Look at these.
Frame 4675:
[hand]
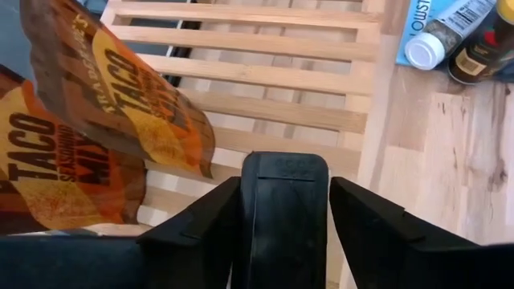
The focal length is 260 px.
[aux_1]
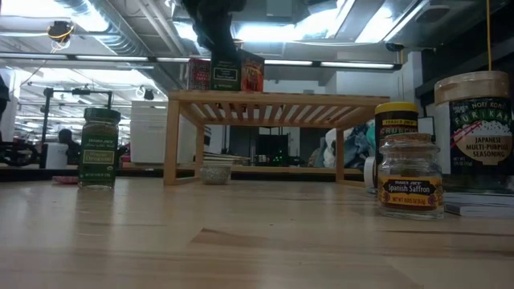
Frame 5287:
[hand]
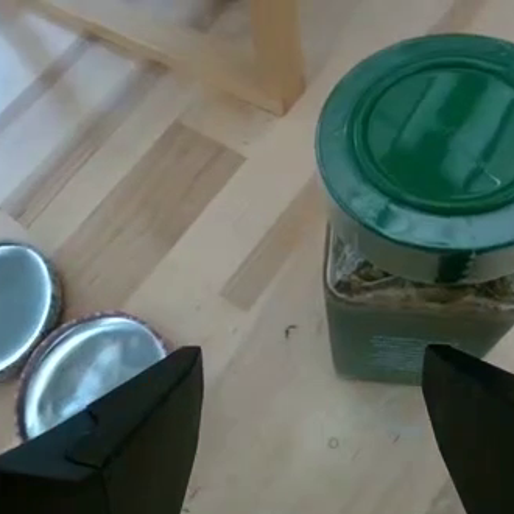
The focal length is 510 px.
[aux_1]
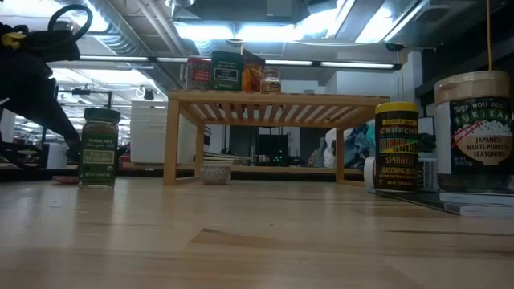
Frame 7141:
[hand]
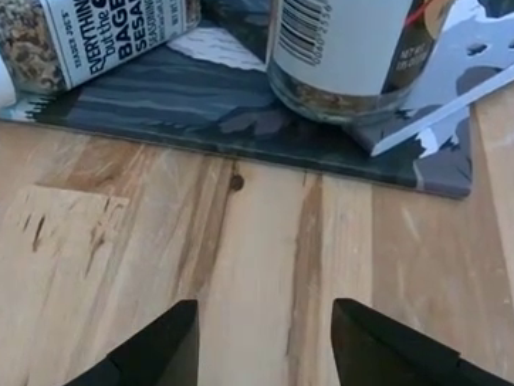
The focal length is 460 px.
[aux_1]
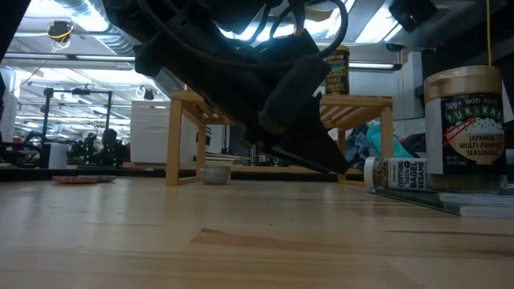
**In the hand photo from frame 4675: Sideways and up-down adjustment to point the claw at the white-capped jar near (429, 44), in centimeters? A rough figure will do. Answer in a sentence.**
For the TCP to aim directly at the white-capped jar near (429, 44), the required in-plane correction is 19 centimetres to the right and 7 centimetres up.

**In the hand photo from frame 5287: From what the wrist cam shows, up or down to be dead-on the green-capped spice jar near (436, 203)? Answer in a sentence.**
To point right at the green-capped spice jar near (436, 203), the image-frame shift for the gripper is up.

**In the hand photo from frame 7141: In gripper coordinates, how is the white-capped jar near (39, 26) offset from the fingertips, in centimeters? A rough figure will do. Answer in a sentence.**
In the end effector's own frame, reaching the white-capped jar near (39, 26) takes a move of 7 centimetres to the left, 7 centimetres up and 8 centimetres forward.

